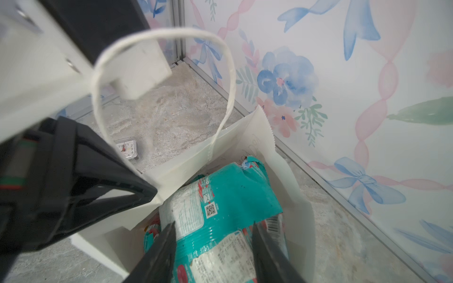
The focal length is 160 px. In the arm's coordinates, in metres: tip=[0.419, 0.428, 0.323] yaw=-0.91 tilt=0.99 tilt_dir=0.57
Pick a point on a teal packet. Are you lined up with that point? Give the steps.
Teal packet: pixel (216, 207)
Spot straight below the gripper: (203, 234)
Gap right in the picture ≈ 0.013 m
Gap up in the picture ≈ 0.023 m
Picture right, in the arm's axes = (cos(yaw), sin(yaw)) = (cos(-0.91), sin(-0.91)) = (0.614, -0.790)
Picture up, in the arm's axes = (-sin(yaw), cos(yaw)) = (0.790, 0.614)
Move = gap right * picture right + gap up * picture up = 0.013 * (0.614, -0.790) + 0.023 * (0.790, 0.614) = (0.026, 0.004) m
Goal = tip + move = (0.419, 0.428) + (0.026, 0.004) = (0.445, 0.432) m
Distance to move = sqrt(0.026^2 + 0.004^2) = 0.026 m
Lined up (within 0.02 m)? 0.026 >= 0.02, so no
